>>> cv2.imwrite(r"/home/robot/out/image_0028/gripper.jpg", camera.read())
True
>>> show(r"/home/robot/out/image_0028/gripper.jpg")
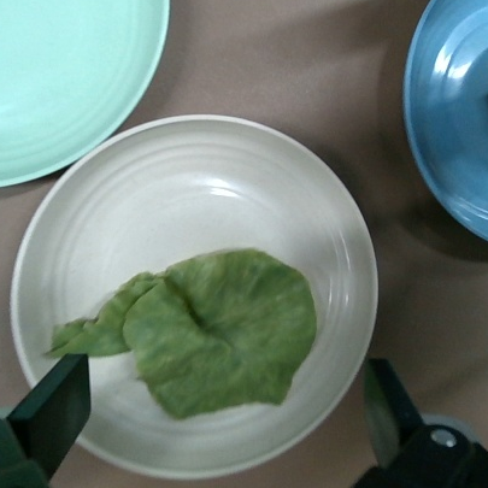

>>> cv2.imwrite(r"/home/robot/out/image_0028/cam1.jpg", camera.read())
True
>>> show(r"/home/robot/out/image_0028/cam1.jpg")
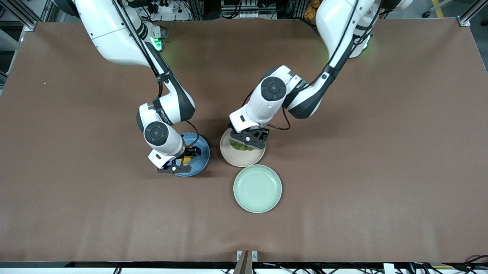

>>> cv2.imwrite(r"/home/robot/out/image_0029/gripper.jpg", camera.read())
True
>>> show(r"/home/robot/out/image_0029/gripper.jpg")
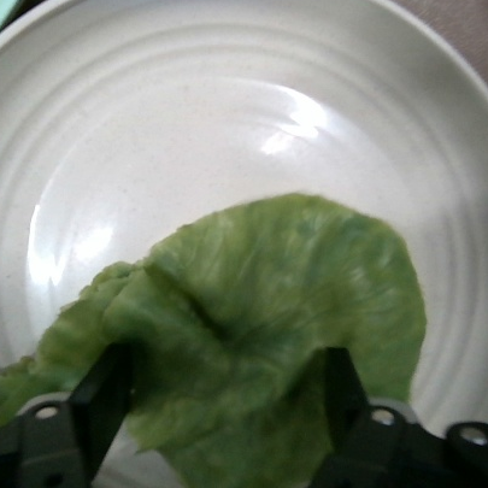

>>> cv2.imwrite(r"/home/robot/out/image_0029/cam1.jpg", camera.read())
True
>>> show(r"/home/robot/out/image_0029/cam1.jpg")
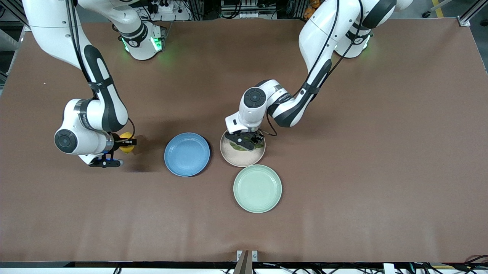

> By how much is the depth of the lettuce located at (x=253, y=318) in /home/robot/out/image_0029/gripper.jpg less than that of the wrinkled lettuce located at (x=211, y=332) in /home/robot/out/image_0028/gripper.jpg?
0.119 m.
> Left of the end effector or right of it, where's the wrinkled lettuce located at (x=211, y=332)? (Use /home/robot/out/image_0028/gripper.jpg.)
Left.
